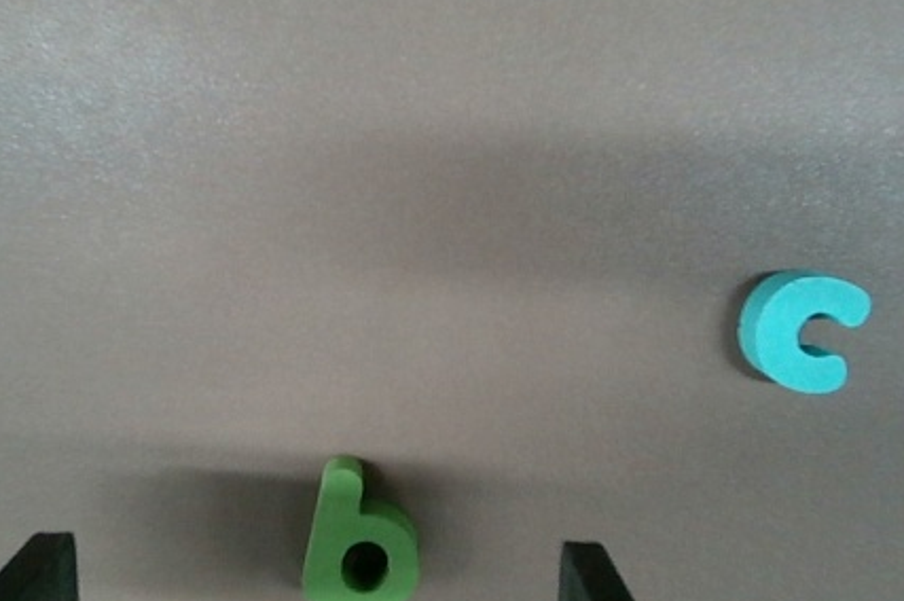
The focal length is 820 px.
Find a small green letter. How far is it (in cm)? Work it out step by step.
Location: (360, 566)
Endpoints: (311, 527), (417, 550)
Size in the image = √((417 - 311)² + (550 - 527)²) = 108 px
True size ≈ 2.3 cm
Depth = focal length · true size / size in the image = 820 · 2.3 / 108 = 17.5 cm
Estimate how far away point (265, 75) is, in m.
0.170
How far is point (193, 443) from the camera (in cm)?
18.3
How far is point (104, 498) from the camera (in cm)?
18.6
